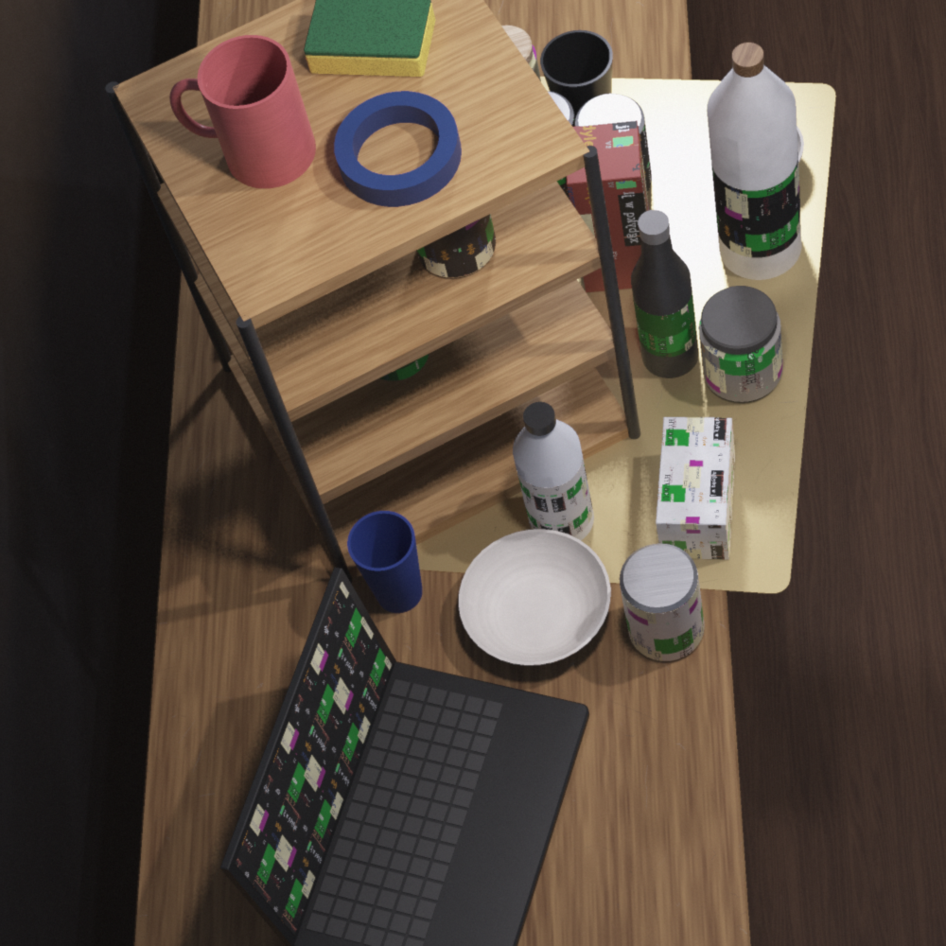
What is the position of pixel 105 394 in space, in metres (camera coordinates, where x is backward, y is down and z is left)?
(-2.641, -0.087, 0.405)

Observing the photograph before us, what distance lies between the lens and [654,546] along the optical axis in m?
2.262

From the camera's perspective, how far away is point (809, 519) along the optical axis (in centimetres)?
321.8

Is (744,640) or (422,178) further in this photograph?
(744,640)

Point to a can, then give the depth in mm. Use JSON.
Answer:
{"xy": [662, 602], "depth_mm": 2231}

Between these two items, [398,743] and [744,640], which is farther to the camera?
[744,640]

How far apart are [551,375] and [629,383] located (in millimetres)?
98

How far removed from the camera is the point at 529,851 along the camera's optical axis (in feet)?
7.310

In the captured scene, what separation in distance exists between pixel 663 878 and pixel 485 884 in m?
0.164

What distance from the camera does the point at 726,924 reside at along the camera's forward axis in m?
2.178

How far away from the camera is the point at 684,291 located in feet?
7.775

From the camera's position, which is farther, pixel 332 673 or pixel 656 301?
pixel 656 301

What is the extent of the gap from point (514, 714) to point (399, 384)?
1.108ft

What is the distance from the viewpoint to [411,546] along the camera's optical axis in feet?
7.551

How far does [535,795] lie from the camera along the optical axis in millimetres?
2256

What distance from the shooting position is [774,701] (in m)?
3.090

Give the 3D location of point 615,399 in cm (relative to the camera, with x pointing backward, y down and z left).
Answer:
(-246.1, -7.5, -14.6)

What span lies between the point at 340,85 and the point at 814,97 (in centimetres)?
71.3
